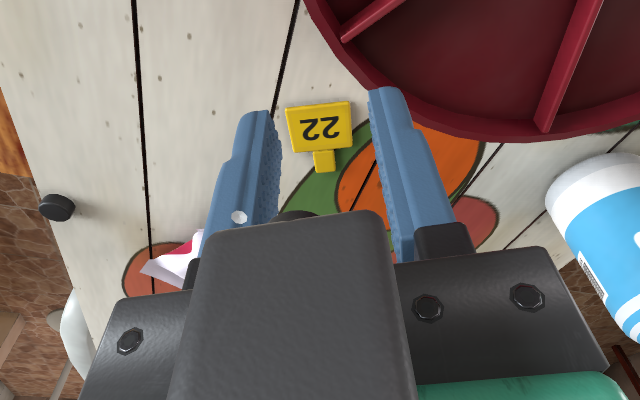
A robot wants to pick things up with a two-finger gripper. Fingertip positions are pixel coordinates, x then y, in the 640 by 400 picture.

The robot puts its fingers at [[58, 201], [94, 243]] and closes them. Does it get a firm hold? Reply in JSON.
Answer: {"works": false, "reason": "finger_hits_object"}

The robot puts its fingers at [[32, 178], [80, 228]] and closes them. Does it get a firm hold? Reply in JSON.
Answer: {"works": true}

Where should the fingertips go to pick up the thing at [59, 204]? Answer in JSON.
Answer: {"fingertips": [[27, 191], [87, 217]]}

